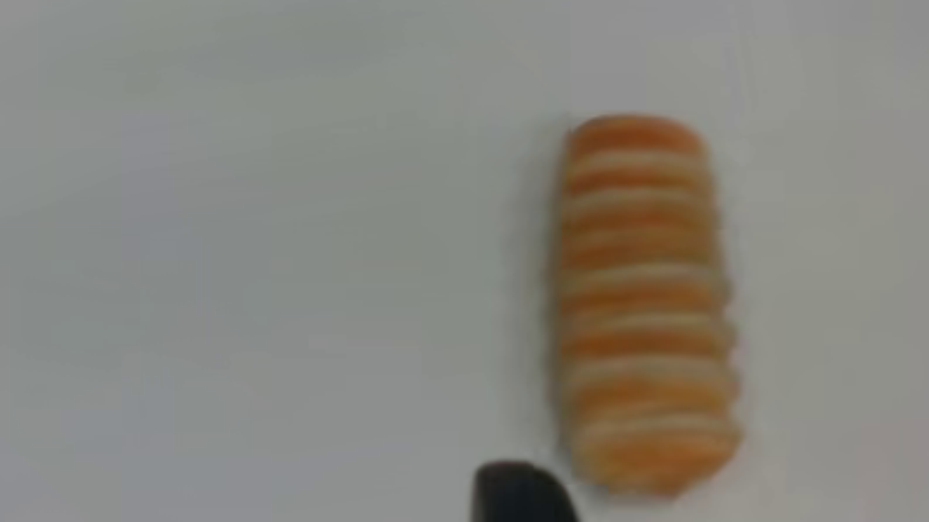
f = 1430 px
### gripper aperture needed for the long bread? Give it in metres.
0.062 meters.

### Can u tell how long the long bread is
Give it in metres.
0.147 meters.

